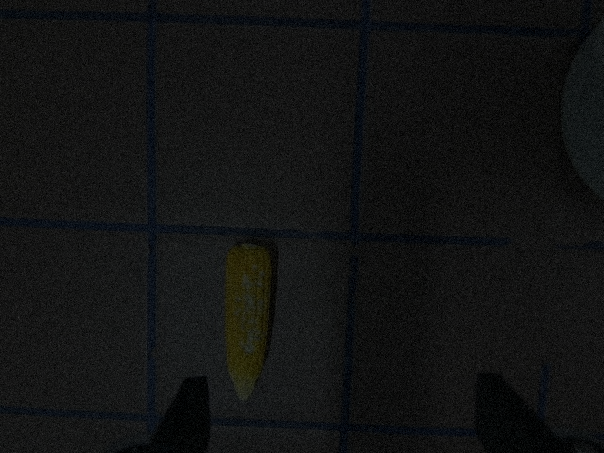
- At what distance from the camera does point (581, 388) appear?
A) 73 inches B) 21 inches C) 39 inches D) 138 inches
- B
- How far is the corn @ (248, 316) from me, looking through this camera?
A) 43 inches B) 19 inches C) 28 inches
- B
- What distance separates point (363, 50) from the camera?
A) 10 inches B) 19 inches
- B
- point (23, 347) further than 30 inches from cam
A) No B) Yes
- A
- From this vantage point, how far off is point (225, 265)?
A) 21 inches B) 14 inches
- A
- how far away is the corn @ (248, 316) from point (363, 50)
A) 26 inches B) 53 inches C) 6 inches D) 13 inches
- D
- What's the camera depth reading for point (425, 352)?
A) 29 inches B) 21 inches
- B
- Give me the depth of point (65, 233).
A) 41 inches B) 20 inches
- B
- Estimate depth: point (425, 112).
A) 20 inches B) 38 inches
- A
